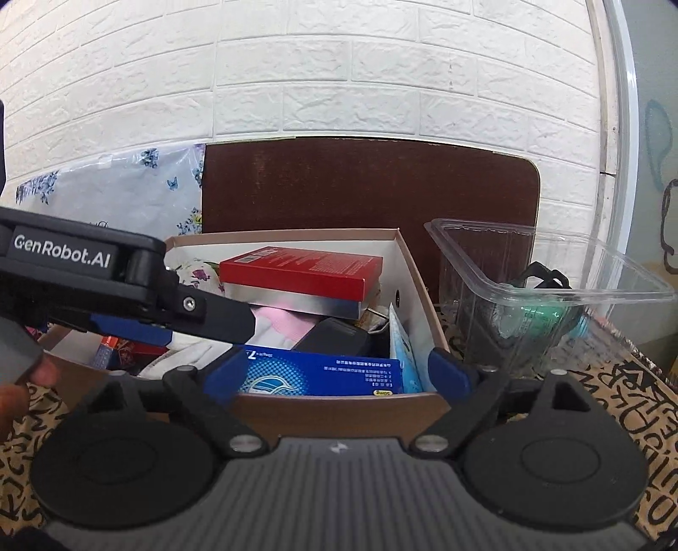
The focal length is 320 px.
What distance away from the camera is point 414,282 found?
0.881 ft

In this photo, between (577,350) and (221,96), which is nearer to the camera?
(577,350)

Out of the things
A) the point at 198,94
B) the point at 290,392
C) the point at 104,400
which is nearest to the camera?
the point at 104,400

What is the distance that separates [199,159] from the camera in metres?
0.381

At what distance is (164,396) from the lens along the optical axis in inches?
3.06

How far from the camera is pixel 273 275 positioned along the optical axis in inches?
10.51

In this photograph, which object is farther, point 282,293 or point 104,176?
point 104,176

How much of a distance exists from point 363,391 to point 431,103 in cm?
41.1

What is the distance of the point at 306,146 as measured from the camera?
1.262 feet

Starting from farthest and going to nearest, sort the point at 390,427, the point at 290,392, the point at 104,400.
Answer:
the point at 290,392, the point at 390,427, the point at 104,400

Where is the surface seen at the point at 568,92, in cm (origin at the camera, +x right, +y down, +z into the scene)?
(41.3, -33.7, 38.5)

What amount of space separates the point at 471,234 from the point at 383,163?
15.3 centimetres

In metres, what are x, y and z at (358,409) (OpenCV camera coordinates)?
(0.008, 0.061, 0.138)

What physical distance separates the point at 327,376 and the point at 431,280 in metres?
0.308

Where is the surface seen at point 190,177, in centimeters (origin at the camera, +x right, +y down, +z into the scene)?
(-20.8, -13.9, 38.8)

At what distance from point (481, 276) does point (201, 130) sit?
0.416 metres

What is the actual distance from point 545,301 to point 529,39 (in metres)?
0.479

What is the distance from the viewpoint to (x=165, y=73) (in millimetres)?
355

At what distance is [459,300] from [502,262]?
5.10 inches

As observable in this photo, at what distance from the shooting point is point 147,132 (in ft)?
1.271

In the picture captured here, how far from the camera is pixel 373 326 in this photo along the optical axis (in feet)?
0.840

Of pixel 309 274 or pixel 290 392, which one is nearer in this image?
pixel 290 392

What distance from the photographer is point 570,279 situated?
437mm
